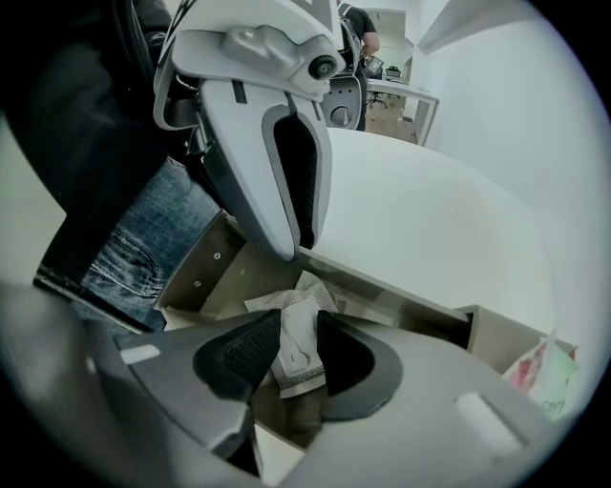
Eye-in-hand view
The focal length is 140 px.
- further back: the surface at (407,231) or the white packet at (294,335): the surface at (407,231)
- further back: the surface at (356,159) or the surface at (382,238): the surface at (356,159)
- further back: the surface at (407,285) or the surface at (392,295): the surface at (407,285)
